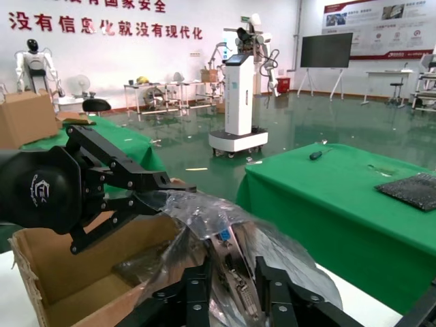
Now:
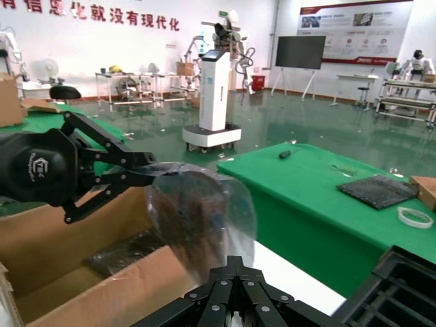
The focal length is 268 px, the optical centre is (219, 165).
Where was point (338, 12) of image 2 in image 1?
[365, 7]
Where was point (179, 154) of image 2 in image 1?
[206, 160]
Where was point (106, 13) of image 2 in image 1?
[133, 27]
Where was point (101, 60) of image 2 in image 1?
[128, 72]
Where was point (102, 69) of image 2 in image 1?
[130, 81]
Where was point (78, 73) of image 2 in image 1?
[108, 86]
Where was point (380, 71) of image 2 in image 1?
[415, 65]
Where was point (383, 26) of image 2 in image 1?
[416, 17]
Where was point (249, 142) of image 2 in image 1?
[277, 145]
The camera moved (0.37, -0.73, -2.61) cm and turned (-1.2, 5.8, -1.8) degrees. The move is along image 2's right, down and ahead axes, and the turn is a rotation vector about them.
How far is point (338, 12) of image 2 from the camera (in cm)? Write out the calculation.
Same point in image 1: (365, 7)
Lens distortion: small
With the camera's turn undone = (365, 7) rotated by (1.2, -5.8, 1.8) degrees = (338, 11)
Disparity in y = 11 - 12 = -1 px, too small to triangulate
Depth by eye ≈ 626.4 cm
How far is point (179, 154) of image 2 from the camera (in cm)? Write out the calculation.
Same point in image 1: (206, 160)
Lens distortion: small
With the camera's turn undone = (206, 160) rotated by (1.2, -5.8, 1.8) degrees = (179, 153)
Disparity in y = 153 - 154 = -1 px, too small to triangulate
Depth by eye ≈ 324.1 cm
